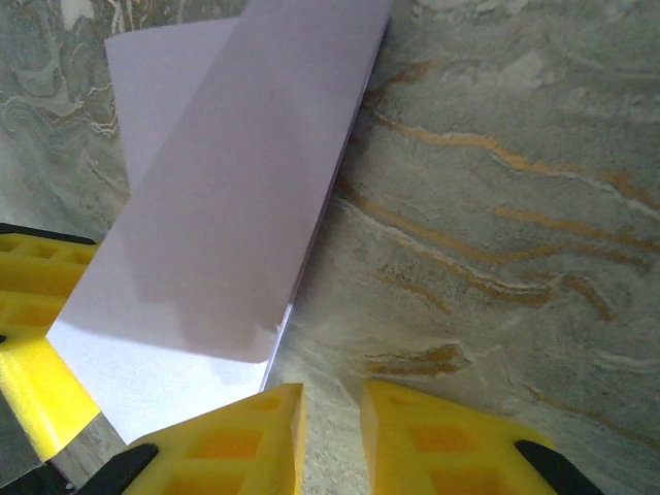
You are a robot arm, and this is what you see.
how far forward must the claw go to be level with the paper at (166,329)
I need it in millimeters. 6 mm
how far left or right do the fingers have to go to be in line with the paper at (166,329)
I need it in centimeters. left by 3.9 cm
